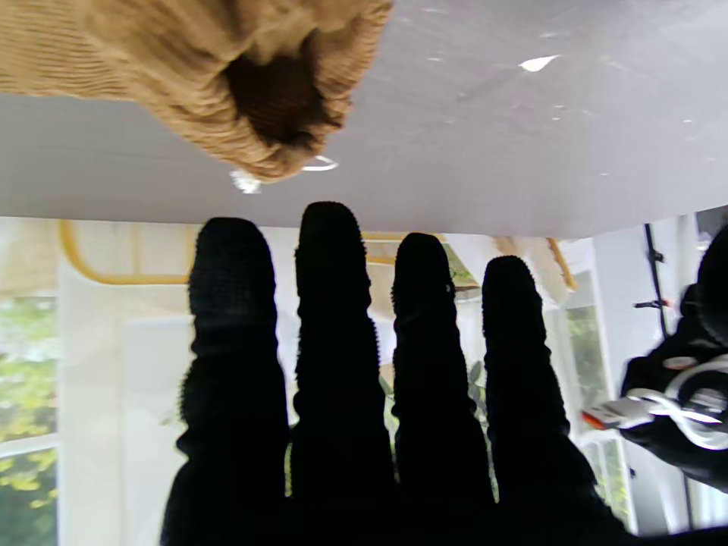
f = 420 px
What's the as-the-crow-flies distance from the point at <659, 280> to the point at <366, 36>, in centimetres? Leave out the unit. 169.1
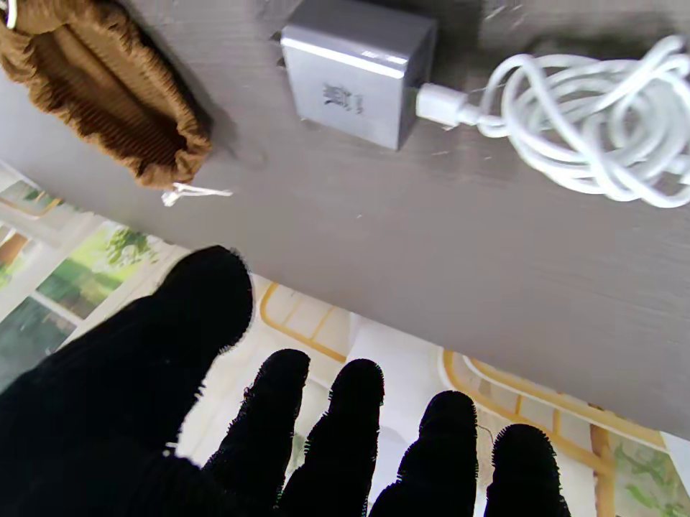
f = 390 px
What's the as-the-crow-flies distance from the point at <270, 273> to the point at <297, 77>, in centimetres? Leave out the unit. 44.2
